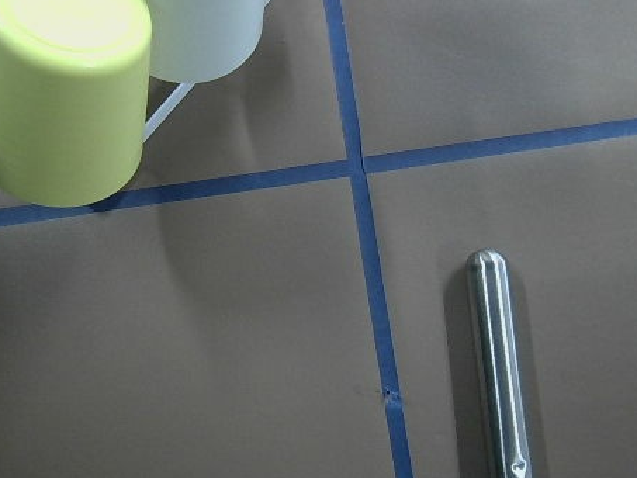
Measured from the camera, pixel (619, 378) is 14.6 inches away.
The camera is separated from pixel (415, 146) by 15.0 inches.
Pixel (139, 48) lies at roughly 9.3 inches from the camera.
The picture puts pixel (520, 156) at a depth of 15.0 inches.
